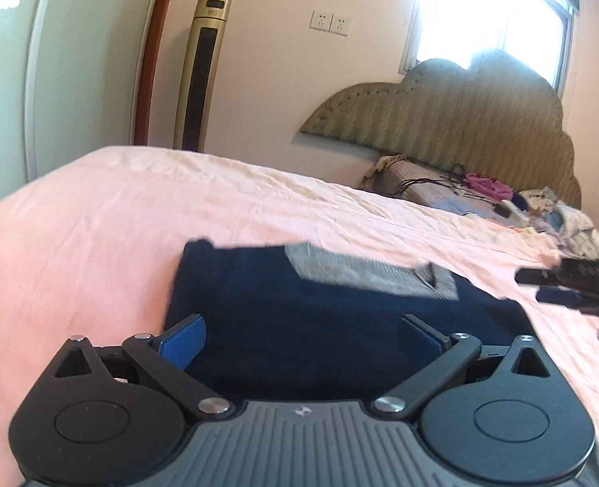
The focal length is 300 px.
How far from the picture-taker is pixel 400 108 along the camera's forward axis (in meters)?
1.184

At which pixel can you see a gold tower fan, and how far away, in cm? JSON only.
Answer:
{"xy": [200, 75], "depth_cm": 92.1}

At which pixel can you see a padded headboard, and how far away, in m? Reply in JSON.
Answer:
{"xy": [447, 127], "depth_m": 1.219}

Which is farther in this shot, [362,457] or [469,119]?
[469,119]

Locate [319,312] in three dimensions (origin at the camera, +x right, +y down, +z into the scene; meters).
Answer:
(0.016, 0.054, 0.231)

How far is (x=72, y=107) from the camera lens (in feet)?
2.160

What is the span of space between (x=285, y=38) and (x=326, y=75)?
244 mm

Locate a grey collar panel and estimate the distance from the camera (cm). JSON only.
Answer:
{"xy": [367, 273], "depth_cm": 32.0}

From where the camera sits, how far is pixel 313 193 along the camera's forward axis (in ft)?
1.644

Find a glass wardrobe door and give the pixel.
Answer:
[10,79]

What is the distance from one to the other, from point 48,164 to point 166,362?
90.1 centimetres

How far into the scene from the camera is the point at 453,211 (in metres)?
0.788

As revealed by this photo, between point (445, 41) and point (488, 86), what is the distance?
11.83 inches

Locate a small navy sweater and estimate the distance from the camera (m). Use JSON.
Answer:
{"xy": [315, 323], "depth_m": 0.218}

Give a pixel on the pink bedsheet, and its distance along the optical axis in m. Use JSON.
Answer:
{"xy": [106, 235], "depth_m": 0.265}

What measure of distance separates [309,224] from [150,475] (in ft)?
1.203

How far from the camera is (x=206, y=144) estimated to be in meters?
1.250

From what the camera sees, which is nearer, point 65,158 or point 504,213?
point 65,158

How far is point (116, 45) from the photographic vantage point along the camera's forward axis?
2.540 ft

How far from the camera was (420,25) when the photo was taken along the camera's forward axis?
102.7 cm

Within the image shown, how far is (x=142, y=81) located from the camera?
105.9 centimetres

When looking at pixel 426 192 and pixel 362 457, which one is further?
pixel 426 192

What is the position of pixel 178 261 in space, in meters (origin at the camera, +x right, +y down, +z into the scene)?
(-0.113, 0.016, 0.265)
